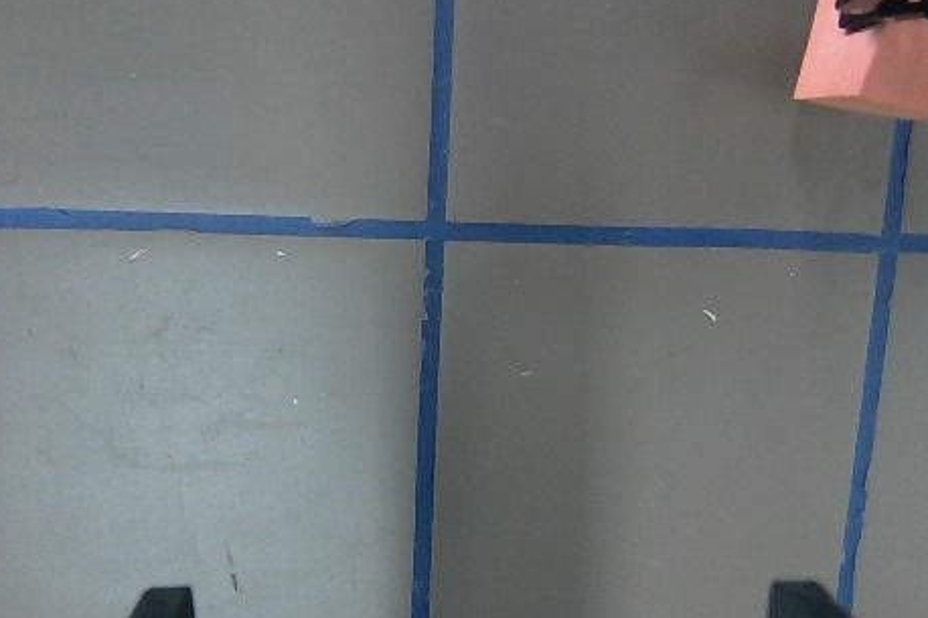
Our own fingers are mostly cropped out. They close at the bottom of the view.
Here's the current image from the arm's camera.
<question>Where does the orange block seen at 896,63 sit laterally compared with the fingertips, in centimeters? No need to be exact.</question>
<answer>right 19</answer>
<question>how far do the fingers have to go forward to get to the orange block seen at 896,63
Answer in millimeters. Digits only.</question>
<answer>289</answer>
